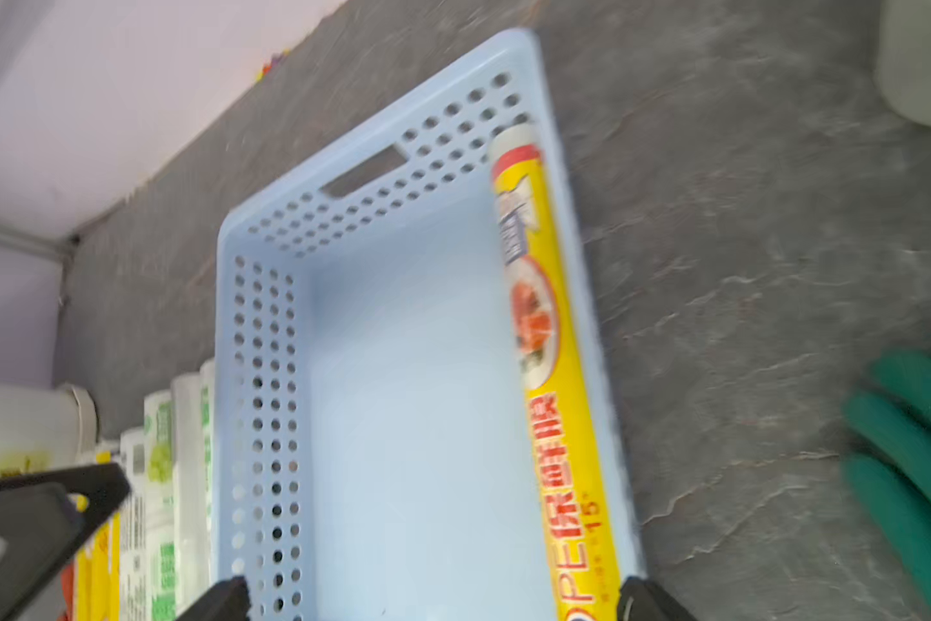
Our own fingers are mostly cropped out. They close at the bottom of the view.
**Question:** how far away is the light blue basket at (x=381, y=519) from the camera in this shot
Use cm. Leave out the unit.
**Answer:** 30.8

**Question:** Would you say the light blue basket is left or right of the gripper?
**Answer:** left

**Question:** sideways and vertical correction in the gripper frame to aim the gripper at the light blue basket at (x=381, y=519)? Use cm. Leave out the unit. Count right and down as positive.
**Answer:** (-3.4, 14.1)

